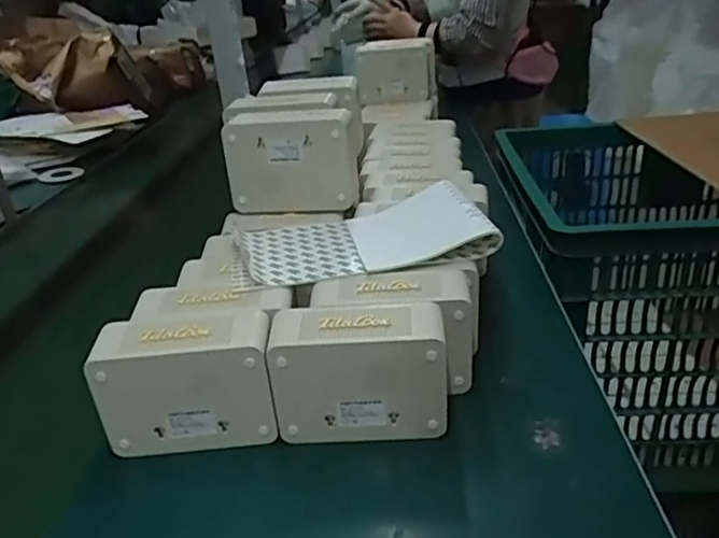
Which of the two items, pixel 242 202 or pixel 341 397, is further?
pixel 242 202

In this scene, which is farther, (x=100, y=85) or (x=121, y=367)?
(x=100, y=85)

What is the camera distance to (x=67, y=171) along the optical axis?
121.7 cm

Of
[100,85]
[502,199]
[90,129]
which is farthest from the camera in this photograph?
[100,85]

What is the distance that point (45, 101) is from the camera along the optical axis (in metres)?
1.452

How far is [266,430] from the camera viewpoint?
0.503 meters

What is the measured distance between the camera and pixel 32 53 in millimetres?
1563

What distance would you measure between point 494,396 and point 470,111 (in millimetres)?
947

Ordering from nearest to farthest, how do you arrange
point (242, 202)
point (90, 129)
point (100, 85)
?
point (242, 202), point (90, 129), point (100, 85)

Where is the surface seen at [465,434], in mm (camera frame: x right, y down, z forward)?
(89, 138, 506)

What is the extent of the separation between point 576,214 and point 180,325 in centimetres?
86.6

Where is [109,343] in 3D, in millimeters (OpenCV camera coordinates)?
(-198, 59, 479)

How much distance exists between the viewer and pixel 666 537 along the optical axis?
1.351ft

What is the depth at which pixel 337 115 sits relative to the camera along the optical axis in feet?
2.107

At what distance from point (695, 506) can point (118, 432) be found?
761mm

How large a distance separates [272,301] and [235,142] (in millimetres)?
217

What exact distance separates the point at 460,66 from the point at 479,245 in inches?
40.04

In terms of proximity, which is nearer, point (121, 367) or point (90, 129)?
point (121, 367)

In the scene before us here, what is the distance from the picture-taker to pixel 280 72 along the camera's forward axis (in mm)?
2120

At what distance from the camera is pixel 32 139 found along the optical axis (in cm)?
126.3

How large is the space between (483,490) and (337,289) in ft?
0.656

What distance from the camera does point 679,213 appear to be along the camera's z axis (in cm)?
113.1

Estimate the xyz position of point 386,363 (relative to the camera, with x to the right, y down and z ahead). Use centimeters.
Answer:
(2.1, 7.2, 46.6)
